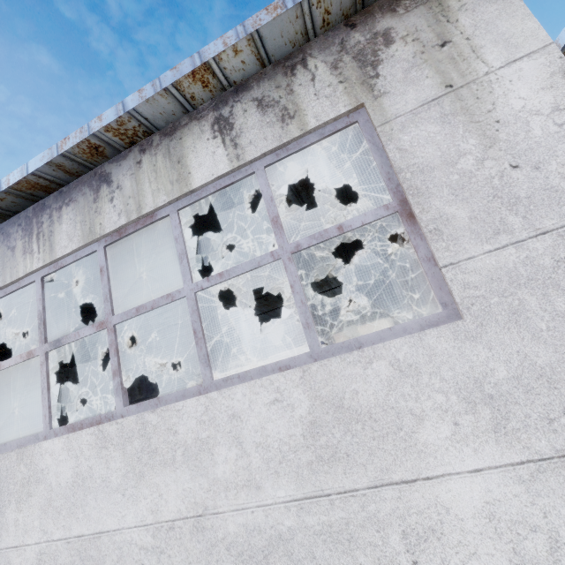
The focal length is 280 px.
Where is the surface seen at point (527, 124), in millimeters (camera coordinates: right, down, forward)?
(1872, -1211, 2158)

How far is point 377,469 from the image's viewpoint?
2.08 metres

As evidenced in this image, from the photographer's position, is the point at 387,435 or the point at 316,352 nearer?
the point at 387,435

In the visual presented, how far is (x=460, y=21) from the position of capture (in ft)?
8.07

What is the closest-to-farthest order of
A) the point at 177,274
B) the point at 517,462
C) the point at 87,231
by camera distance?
the point at 517,462, the point at 87,231, the point at 177,274

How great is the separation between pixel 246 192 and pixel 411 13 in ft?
11.1

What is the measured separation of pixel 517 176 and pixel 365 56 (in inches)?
69.9

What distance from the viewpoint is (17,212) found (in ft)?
13.1

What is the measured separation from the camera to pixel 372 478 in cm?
208

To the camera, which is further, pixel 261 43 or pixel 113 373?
pixel 113 373

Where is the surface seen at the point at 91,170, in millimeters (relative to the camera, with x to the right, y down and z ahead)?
(-2494, -1457, 3686)

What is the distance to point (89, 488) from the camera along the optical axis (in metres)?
2.85

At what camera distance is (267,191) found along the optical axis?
2855mm

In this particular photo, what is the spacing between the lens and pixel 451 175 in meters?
2.27

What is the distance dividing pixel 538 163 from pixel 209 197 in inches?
114

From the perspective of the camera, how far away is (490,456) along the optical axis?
1.89 metres

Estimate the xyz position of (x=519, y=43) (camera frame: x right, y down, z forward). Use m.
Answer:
(1.91, -1.92, 2.28)

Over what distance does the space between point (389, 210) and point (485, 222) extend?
0.70m

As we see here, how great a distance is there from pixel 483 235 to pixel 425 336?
0.88 m

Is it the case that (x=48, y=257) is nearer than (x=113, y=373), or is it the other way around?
(x=113, y=373)

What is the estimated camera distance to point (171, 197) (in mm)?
3170

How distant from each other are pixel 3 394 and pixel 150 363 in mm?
7773

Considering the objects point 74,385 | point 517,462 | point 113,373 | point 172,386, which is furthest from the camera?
point 172,386
